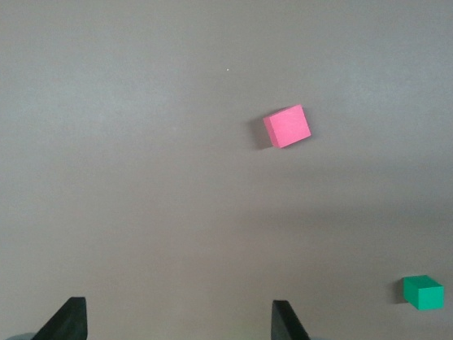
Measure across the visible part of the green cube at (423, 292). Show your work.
Actual size ≈ 7.3 cm
Opposite edges: (423, 275), (423, 310)
Size in pixels = 310 - 275 = 35 px
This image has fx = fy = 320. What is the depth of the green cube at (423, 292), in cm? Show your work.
Distance from the camera = focal length * actual size / size in pixels = 320 * 7.3 / 35 = 66.7 cm
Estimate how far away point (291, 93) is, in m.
0.600
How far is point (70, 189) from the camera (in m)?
0.651
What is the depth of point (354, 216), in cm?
64.9
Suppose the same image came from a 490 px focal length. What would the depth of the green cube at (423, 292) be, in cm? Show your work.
Distance from the camera = focal length * actual size / size in pixels = 490 * 7.3 / 35 = 102.2 cm
